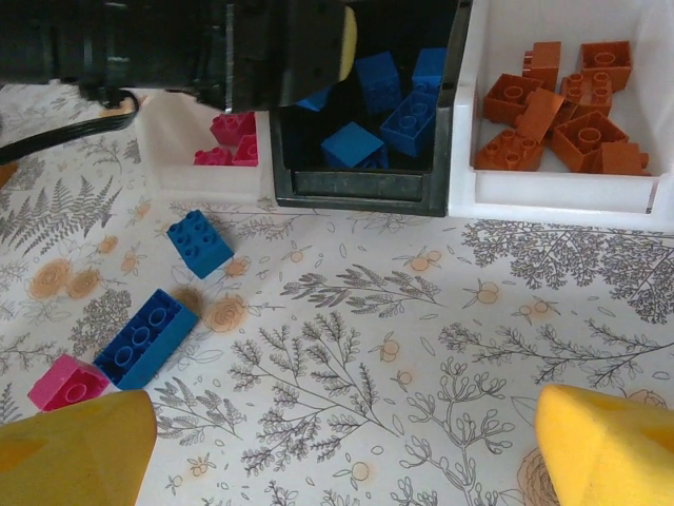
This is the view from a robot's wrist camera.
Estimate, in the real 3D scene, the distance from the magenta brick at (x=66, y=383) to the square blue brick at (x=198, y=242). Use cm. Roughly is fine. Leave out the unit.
12
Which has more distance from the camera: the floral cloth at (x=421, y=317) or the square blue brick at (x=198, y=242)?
square blue brick
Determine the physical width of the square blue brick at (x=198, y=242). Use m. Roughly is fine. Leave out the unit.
0.03
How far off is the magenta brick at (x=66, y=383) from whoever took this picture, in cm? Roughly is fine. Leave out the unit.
25
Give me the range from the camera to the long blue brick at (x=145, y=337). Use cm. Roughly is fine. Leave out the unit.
28
